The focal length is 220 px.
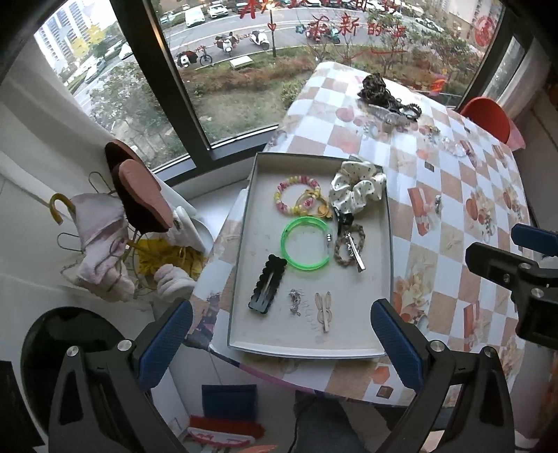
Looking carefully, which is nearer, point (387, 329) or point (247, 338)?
point (387, 329)

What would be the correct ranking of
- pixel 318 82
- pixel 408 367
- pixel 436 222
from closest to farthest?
pixel 408 367
pixel 436 222
pixel 318 82

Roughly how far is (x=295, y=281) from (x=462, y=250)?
32.5 centimetres

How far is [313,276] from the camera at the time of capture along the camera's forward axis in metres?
0.297

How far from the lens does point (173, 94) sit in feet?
1.596

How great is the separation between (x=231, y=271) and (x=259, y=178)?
0.159 m

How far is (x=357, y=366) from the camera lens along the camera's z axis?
10.11 inches

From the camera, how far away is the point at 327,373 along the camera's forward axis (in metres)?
0.256

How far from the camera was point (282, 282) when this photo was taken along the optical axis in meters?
0.296

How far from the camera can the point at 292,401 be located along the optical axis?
2.237 ft

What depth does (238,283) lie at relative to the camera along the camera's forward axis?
11.18 inches

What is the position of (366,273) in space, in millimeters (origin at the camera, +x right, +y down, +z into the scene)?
(125, 53, 297)

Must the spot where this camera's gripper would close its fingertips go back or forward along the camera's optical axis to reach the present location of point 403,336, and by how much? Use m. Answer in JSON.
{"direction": "back", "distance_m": 0.056}

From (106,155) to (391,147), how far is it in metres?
0.681

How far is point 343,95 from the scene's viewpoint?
42.8 cm

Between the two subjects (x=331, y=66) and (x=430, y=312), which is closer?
(x=430, y=312)

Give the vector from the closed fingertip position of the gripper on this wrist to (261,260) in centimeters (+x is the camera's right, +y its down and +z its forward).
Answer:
(-2.8, -0.3, 17.7)

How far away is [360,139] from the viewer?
0.380 meters

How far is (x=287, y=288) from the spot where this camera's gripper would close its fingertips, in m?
0.166

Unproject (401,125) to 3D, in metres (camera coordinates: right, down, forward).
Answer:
(0.280, -0.263, 0.396)

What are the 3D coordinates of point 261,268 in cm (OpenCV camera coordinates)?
(-2.9, 4.4, 30.3)

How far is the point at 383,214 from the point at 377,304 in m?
0.244

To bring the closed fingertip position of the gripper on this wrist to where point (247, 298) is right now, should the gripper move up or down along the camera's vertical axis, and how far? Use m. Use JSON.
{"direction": "down", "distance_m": 0.051}

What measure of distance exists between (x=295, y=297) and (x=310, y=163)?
0.211m

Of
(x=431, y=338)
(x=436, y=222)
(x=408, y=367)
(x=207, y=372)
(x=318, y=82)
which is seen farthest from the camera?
(x=207, y=372)

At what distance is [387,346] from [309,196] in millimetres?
272

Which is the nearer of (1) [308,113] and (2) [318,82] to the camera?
(1) [308,113]
